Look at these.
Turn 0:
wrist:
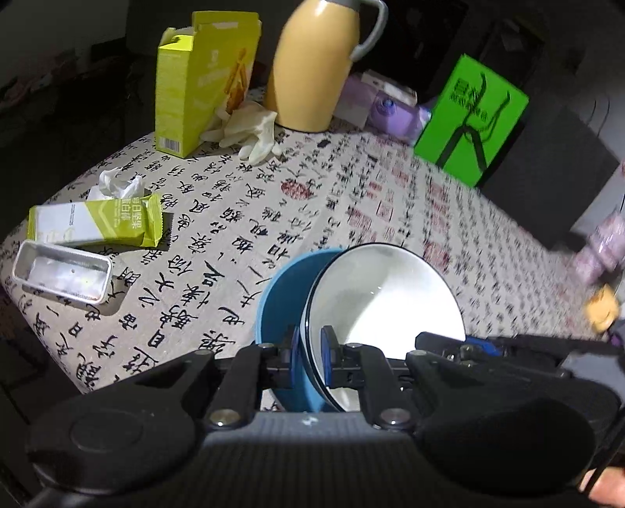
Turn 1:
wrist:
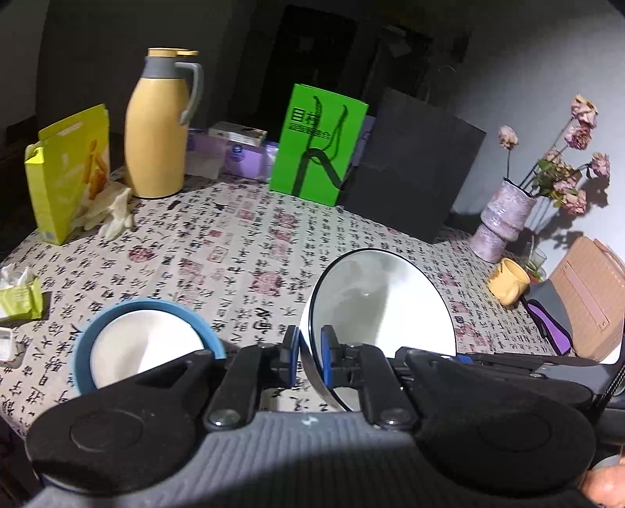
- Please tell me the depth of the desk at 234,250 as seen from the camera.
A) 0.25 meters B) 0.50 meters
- B
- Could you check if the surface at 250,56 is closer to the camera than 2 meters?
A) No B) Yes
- A
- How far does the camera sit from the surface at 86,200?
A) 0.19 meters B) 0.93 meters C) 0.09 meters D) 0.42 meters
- D
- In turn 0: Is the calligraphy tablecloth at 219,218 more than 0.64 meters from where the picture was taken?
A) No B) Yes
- A
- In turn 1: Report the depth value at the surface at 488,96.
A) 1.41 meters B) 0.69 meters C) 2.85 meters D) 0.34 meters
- A
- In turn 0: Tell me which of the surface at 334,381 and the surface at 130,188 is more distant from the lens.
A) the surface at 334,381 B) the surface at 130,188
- B
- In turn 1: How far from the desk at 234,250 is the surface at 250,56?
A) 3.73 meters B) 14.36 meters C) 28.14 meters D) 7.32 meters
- A
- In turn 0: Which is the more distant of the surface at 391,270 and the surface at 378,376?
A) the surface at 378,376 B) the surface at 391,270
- B
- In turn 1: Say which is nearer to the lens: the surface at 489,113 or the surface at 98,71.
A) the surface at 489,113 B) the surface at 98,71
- A
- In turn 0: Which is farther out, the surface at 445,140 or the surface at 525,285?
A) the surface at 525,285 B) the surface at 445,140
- B
